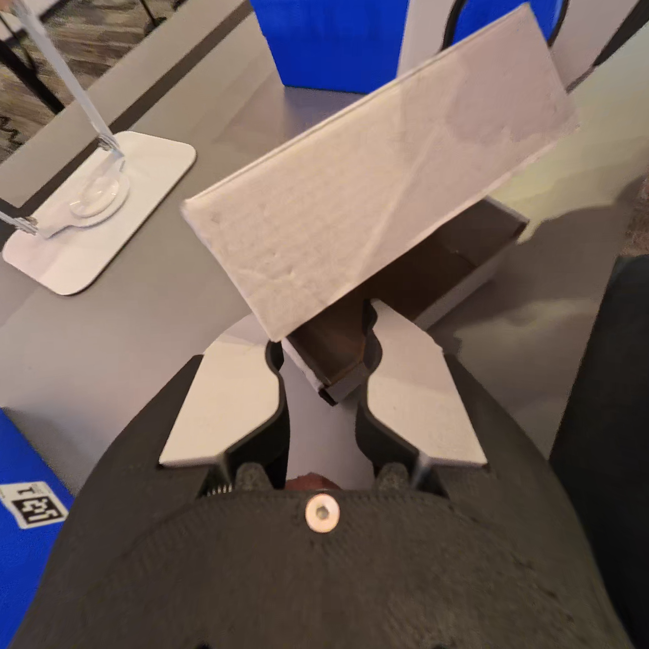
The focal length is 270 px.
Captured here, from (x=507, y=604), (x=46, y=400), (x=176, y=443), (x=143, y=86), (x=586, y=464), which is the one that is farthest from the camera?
(x=143, y=86)

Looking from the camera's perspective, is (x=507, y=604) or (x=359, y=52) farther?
(x=359, y=52)

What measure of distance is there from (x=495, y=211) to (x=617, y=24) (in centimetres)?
7.6

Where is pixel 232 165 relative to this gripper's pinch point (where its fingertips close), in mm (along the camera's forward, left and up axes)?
(171, 106, 173)

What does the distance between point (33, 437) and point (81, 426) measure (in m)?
0.045

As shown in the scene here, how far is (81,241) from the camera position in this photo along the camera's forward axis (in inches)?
12.06

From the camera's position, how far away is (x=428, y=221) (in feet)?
0.327

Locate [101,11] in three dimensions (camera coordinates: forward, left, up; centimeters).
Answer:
(268.1, 219.1, 308.3)

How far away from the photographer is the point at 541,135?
0.108 meters

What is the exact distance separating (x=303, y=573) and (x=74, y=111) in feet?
2.241

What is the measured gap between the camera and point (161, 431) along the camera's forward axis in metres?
0.067

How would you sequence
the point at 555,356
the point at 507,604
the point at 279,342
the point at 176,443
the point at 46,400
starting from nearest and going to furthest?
the point at 507,604, the point at 176,443, the point at 279,342, the point at 555,356, the point at 46,400

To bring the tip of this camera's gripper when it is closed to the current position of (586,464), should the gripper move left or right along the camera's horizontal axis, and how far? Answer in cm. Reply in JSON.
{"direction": "right", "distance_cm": 14.6}

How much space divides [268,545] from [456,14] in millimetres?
203

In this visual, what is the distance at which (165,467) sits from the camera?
0.197 ft

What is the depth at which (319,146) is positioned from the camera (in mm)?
88

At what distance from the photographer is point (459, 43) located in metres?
0.097

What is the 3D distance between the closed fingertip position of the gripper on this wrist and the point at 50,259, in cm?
35.3

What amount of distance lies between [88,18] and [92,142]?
4061 mm

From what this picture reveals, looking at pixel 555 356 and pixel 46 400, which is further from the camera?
pixel 46 400

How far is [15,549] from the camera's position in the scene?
0.141 m

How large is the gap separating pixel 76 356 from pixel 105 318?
41 mm

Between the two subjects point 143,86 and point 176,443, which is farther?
point 143,86

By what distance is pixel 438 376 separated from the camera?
8.3 cm

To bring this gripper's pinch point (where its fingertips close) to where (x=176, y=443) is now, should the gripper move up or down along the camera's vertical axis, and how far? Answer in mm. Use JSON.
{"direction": "down", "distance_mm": 39}

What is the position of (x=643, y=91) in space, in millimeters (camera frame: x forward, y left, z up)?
(243, -284, 208)

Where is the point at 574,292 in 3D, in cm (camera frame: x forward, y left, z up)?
(19.0, -17.4, 2.2)
